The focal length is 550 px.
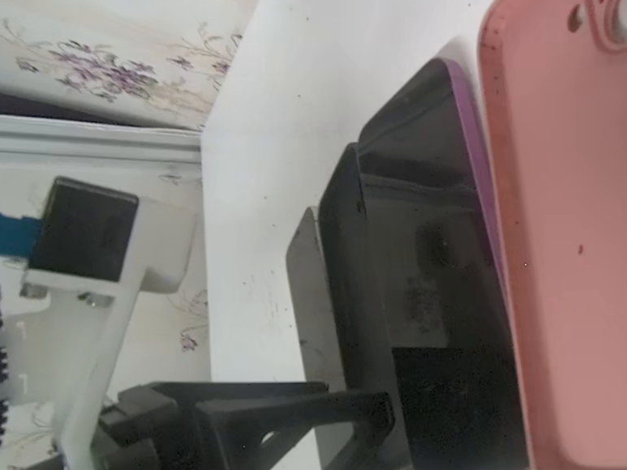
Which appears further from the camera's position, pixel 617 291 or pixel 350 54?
pixel 350 54

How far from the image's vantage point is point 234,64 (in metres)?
0.614

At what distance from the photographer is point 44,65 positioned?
735 mm

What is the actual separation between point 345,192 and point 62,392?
14.7cm

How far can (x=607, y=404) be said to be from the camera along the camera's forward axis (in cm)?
13.5

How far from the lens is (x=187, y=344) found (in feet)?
2.634

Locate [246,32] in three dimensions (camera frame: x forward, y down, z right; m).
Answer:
(0.567, -0.181, -0.056)

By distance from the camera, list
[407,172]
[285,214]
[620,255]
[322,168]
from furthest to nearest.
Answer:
1. [285,214]
2. [322,168]
3. [407,172]
4. [620,255]

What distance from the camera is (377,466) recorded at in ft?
0.908

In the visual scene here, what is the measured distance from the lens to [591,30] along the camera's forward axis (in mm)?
139

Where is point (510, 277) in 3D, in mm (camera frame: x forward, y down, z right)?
(167, 13, 62)

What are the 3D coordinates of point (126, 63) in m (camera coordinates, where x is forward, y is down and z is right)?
(0.703, -0.179, -0.190)

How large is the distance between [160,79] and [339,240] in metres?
0.479

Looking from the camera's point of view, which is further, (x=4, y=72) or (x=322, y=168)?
(x=4, y=72)

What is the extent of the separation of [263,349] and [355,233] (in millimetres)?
238

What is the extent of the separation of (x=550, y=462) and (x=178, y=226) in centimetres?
15.3

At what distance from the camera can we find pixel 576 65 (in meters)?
0.145

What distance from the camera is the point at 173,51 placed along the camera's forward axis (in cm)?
66.4

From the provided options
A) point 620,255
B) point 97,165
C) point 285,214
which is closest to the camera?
point 620,255

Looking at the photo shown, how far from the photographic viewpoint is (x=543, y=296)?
160 millimetres

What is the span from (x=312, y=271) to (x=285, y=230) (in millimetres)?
90

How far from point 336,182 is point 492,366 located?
159 mm
